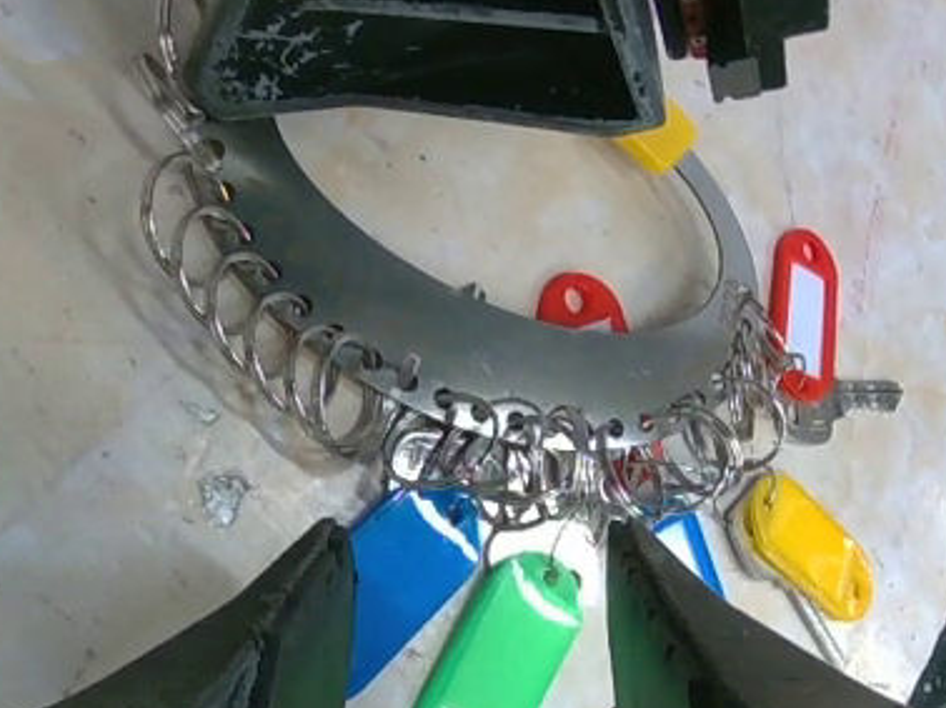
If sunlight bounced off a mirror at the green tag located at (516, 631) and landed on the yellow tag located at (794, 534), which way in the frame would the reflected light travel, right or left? right
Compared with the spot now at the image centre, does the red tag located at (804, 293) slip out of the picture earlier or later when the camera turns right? later
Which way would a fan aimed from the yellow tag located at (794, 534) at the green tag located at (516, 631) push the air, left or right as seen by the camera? left
